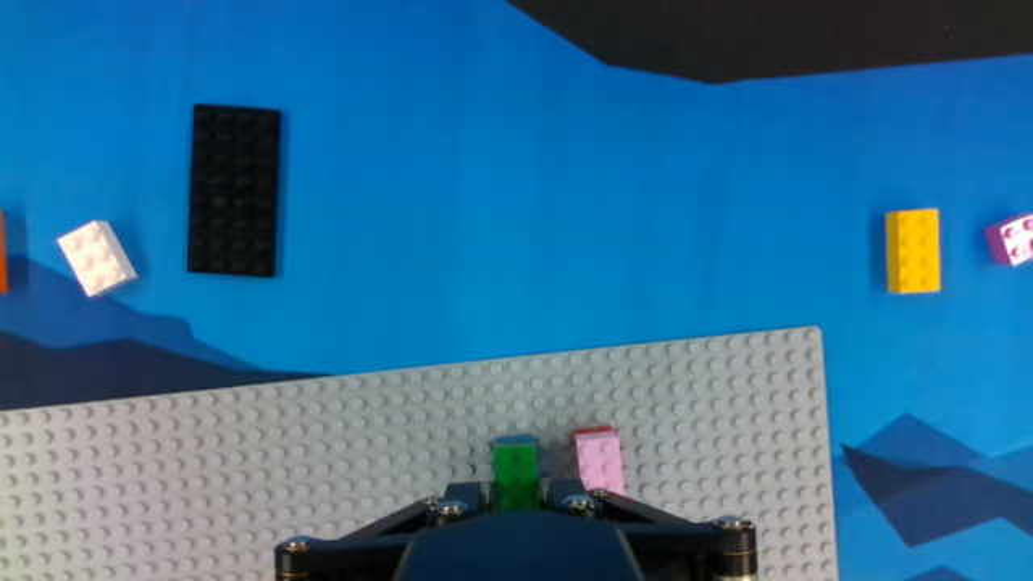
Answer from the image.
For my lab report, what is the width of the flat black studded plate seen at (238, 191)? It's about 3.4 cm across.
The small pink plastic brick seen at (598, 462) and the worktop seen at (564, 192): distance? About 10.6 cm, straight-line.
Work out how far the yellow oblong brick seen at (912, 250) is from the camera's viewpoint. Approximately 29.0 cm.
